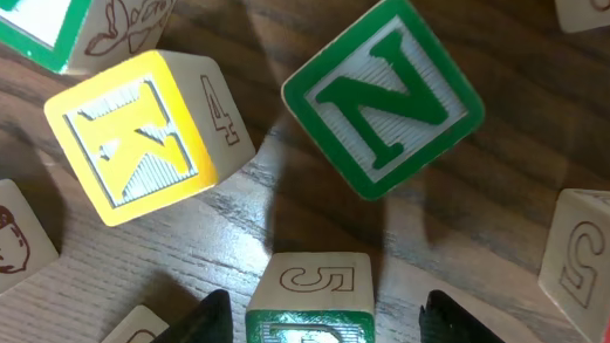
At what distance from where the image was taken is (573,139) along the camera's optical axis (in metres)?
0.10

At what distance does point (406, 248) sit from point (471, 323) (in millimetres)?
39

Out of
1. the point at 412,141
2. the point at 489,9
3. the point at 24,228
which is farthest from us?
the point at 24,228

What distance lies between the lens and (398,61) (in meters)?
0.07

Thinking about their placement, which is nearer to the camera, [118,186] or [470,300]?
[118,186]

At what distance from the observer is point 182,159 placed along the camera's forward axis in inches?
3.18

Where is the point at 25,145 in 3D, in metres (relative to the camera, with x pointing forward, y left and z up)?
(0.119, 0.085, 0.008)

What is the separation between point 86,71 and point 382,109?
0.07m

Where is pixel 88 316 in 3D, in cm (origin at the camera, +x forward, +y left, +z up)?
(13.1, 7.4, -4.9)

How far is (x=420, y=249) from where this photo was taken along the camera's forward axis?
0.11 meters

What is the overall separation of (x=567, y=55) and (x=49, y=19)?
0.388ft

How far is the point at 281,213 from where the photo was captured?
11.3 centimetres

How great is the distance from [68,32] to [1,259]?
7.2cm

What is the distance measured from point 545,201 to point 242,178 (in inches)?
3.38

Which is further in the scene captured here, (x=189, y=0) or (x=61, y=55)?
(x=189, y=0)

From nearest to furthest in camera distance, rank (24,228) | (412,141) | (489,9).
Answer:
1. (412,141)
2. (489,9)
3. (24,228)

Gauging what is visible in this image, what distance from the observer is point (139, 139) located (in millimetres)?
81

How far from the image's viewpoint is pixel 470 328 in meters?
0.07

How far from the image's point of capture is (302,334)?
8.7 centimetres

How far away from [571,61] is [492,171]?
3.4 cm

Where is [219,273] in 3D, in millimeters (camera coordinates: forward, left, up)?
(121, 27, -32)

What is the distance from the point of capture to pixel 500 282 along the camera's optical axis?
10.9cm

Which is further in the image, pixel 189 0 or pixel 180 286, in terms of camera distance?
pixel 180 286
